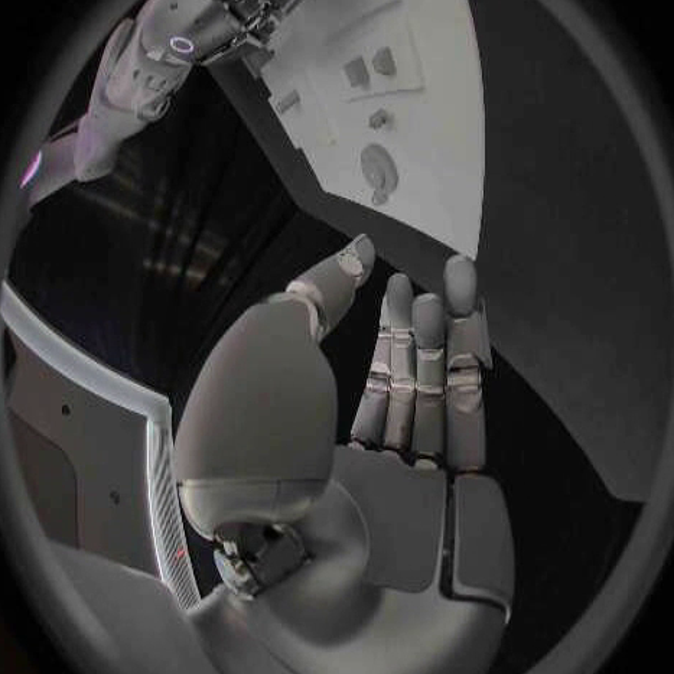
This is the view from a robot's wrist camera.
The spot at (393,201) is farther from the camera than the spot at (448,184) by 100 mm.
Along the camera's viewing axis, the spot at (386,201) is 268 mm out.
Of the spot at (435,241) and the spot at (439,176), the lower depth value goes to the spot at (439,176).
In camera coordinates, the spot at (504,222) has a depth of 137 mm.
